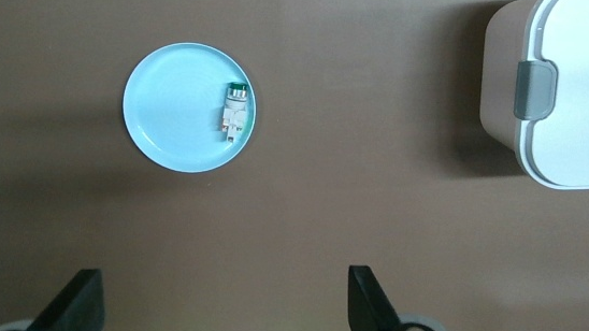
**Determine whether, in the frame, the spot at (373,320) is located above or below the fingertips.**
Below.

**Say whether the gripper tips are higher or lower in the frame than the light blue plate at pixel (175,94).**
Lower.

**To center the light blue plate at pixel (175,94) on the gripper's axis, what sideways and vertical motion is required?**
10.1 cm left, 6.0 cm up.

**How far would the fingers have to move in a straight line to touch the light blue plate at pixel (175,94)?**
44.9 cm.

